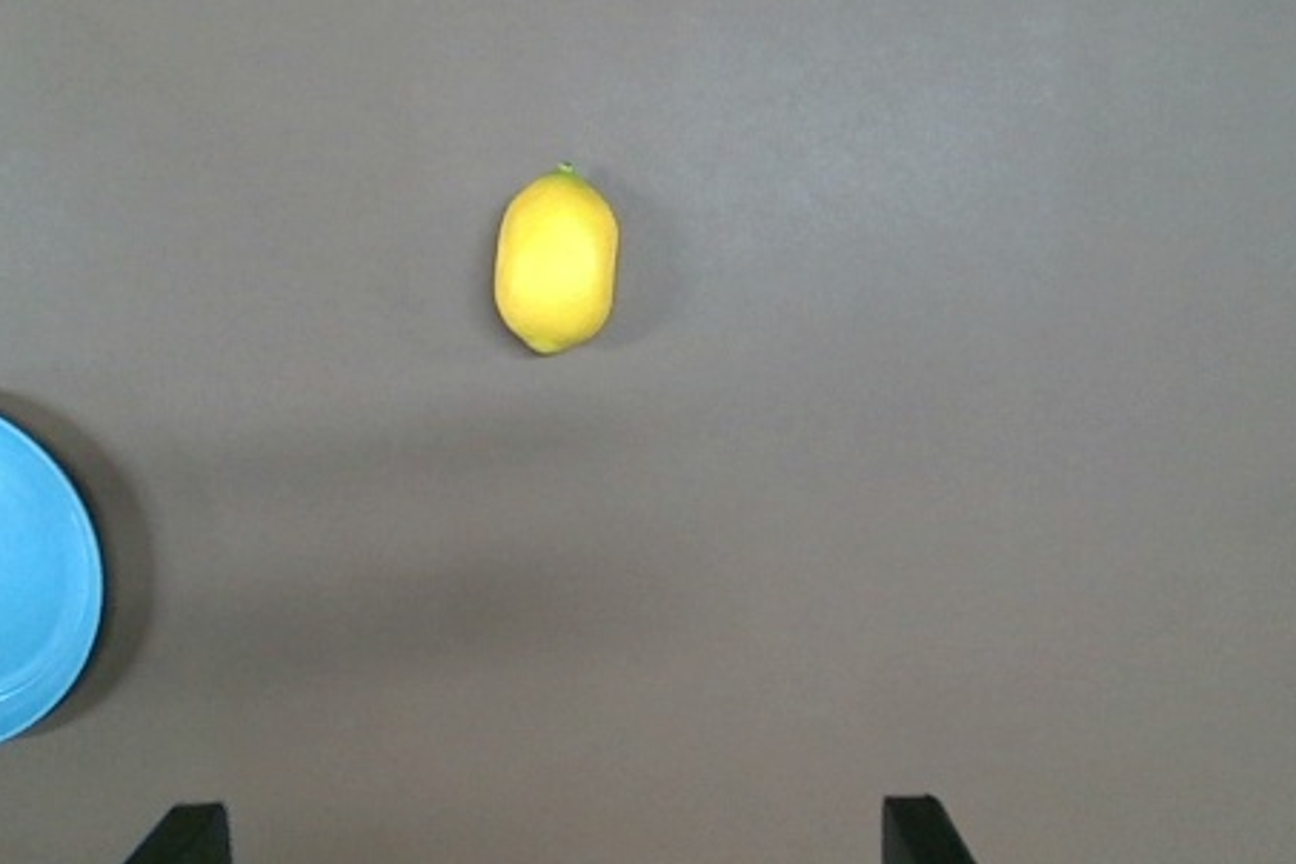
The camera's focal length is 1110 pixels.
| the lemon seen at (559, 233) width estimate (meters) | 0.058 |
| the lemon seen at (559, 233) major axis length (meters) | 0.088 |
